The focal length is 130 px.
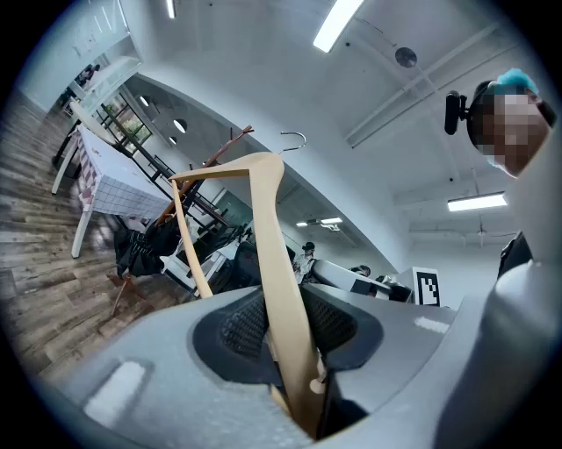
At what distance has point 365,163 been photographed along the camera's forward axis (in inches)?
88.60

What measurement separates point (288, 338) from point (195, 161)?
7435 millimetres

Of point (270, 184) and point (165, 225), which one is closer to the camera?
point (270, 184)

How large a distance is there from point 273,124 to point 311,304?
2.411 meters

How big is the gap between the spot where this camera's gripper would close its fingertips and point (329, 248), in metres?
5.664

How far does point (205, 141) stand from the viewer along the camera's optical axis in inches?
203.65

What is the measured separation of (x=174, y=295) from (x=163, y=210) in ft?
3.255

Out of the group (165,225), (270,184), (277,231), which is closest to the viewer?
(277,231)

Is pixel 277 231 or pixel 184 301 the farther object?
pixel 184 301

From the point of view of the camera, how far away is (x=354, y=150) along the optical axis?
2.205 meters

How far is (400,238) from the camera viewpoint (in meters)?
2.470

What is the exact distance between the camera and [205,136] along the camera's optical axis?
4.754 m

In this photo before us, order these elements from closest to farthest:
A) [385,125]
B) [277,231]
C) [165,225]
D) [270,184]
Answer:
[277,231], [270,184], [165,225], [385,125]

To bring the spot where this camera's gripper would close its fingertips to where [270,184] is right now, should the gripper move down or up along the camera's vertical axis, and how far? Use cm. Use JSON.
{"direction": "up", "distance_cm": 9.5}

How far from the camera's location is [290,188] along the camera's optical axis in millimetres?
5023

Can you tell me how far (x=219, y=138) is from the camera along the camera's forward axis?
182.97 inches

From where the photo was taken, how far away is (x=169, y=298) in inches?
41.46

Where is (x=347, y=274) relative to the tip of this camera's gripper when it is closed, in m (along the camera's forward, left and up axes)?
(0.046, -0.075, -0.014)

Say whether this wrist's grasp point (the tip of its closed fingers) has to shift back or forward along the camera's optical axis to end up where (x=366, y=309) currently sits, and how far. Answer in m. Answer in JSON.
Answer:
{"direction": "back", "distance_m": 0.050}

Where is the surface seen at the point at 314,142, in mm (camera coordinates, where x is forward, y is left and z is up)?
(2017, -533, 1358)

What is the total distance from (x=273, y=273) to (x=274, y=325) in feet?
0.133

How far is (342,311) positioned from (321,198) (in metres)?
2.081

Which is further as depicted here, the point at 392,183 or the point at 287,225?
the point at 287,225

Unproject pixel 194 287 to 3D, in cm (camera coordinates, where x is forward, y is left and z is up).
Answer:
(138.2, 111.2, -81.5)

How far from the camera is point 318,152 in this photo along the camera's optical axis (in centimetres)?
201.3

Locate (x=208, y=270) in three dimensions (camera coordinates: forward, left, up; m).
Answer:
(1.433, 0.906, -0.587)

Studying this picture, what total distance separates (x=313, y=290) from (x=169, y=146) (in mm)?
8742
